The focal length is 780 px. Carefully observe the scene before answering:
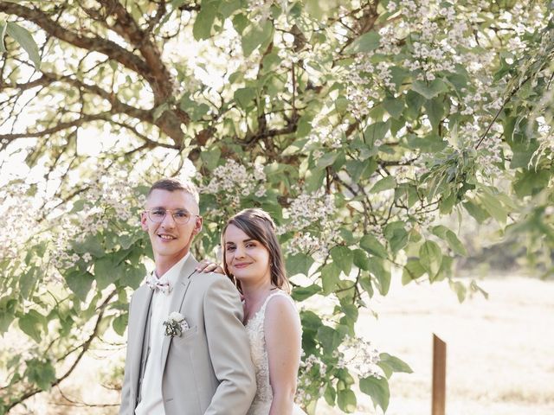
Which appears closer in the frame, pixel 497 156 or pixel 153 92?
pixel 497 156

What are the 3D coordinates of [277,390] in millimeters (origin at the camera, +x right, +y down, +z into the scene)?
(1, 504, 2141)

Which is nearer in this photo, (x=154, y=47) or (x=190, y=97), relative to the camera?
(x=190, y=97)

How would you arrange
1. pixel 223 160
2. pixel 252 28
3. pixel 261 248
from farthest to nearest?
pixel 223 160, pixel 252 28, pixel 261 248

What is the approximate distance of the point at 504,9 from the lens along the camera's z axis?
154 inches

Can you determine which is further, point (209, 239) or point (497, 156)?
point (209, 239)

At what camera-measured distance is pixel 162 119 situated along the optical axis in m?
4.34

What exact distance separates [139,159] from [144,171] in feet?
1.04

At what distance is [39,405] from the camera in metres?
5.99

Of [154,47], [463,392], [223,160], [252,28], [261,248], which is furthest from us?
[463,392]

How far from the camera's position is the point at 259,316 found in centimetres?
226

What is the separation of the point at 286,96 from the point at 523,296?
16.8 m

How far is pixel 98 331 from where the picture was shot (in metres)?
4.36

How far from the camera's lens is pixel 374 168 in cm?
328

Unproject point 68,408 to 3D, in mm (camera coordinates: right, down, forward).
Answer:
(-1689, 1632, 6305)

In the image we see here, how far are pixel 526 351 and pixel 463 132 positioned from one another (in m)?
9.67

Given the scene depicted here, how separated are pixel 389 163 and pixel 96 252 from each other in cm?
136

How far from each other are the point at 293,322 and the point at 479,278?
115cm

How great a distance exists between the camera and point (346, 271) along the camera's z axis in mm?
3166

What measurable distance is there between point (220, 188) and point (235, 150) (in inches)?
10.3

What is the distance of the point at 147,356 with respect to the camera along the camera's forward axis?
7.34ft

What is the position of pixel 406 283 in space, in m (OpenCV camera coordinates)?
(0.63, 0.37, 3.77)

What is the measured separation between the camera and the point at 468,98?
3.00 m
